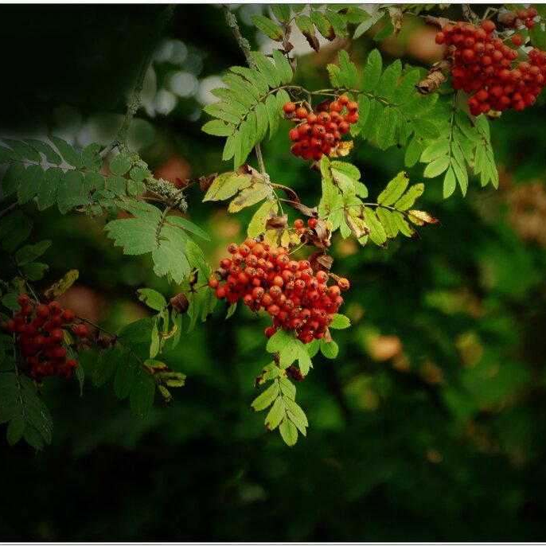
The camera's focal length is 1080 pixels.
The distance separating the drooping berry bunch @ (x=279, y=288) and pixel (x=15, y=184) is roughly 21.5 cm.
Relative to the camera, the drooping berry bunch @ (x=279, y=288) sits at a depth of 77.1 cm.
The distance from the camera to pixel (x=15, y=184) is 80.0 cm.
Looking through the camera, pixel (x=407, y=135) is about 86.1 cm away.
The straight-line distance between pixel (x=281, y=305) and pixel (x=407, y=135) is 18.3 cm.
